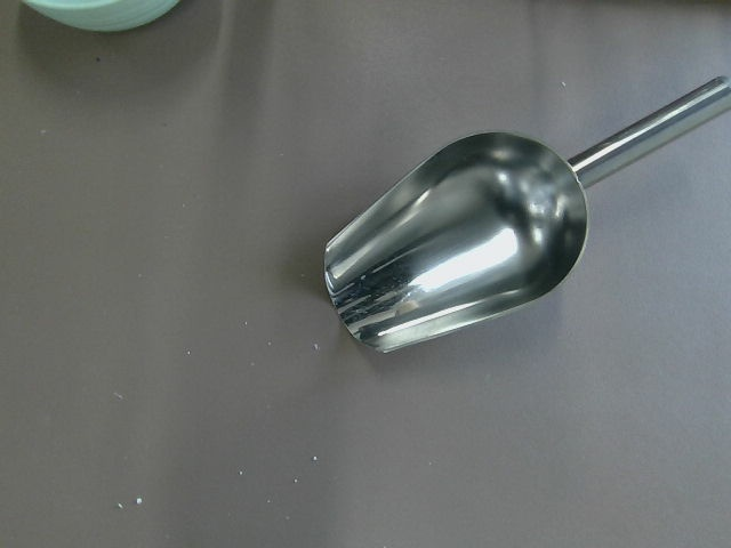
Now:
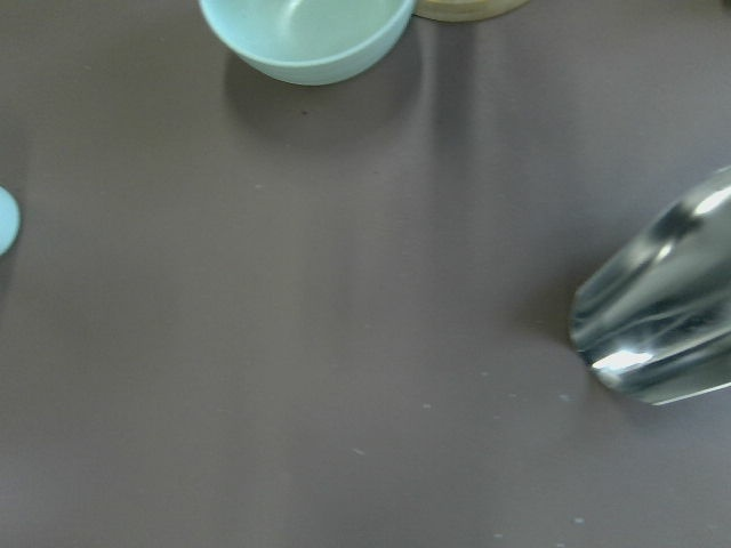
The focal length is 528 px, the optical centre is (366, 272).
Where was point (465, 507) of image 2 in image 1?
[215, 446]
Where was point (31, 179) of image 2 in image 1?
out of view
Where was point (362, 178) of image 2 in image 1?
[149, 127]
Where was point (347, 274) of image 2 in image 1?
[125, 221]
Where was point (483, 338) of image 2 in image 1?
[249, 289]
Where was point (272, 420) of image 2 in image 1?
[37, 361]
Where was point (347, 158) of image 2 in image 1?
[137, 106]
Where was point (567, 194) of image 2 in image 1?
[341, 157]
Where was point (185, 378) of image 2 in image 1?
out of view
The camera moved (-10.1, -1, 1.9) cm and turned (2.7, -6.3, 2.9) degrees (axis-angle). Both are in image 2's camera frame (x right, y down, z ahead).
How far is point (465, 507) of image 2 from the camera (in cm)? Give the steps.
Match in image 1: (215, 446)
Lens distortion: small
With the camera's turn undone = (215, 446) rotated by (-2.7, 6.3, -2.9) degrees = (284, 475)
Shift in x = 284 − 465 = -181 px
Pixels from centre = 284 − 366 = -82 px
Depth = (focal length × move right − pixels from centre × move ahead) ÷ shift = (528 × (-10.1) − (-82) × 1.9) ÷ (-181) = (-5332.8 − (-155.8)) ÷ (-181) = -5177 ÷ (-181) = 28.6 cm
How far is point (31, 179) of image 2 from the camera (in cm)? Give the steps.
Match in image 1: out of view, so can't triangulate
Depth by eye ≈ 37.0 cm
